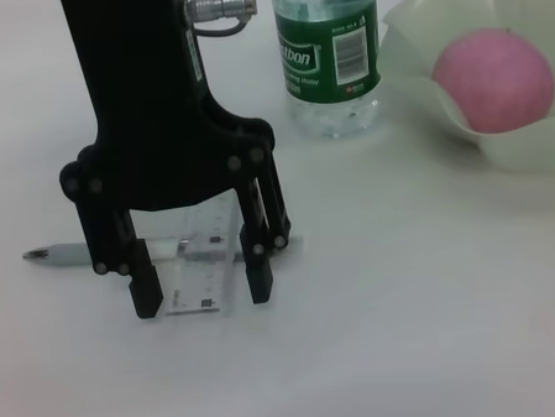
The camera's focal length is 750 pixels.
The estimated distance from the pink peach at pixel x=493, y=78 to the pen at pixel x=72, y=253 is 24cm.
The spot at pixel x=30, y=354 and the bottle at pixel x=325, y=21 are 23cm apart.
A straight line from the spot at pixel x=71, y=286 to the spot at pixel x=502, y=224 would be 22cm long.
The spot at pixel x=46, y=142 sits 50cm from the camera.
